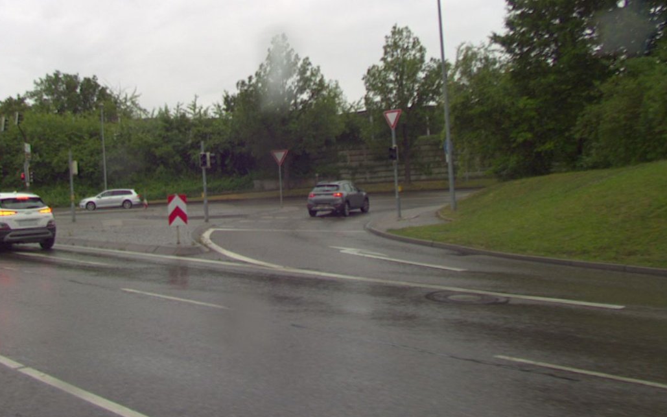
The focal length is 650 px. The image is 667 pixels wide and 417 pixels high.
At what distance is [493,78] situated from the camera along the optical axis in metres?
25.0

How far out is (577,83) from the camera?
22808 mm

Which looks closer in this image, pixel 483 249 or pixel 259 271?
pixel 259 271

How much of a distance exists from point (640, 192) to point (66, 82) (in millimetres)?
63094

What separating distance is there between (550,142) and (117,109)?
52638 mm

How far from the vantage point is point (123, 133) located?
55932 millimetres

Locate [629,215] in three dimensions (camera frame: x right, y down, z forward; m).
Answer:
(5.82, 0.12, 14.23)

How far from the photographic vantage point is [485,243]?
51.9ft

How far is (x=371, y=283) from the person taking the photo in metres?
11.0

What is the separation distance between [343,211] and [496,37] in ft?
29.0

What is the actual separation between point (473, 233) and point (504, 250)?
225 cm

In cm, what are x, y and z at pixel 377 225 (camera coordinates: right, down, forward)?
(153, 59, 2434)

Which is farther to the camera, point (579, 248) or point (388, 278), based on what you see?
point (579, 248)

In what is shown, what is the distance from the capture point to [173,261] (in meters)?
14.2

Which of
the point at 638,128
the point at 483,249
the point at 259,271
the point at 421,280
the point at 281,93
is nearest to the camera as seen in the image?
the point at 421,280

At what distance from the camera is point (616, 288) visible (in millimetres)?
13463

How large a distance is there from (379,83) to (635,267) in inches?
1692

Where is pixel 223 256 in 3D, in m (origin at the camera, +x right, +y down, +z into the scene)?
(-2.56, 1.08, 14.82)

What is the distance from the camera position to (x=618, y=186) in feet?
53.0

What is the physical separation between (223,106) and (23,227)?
4838 cm

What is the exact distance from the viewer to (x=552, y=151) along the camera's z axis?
25122 millimetres

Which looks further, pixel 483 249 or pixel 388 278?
pixel 483 249

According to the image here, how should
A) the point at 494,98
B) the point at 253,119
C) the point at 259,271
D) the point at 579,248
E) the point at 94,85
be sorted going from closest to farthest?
the point at 259,271, the point at 579,248, the point at 494,98, the point at 253,119, the point at 94,85
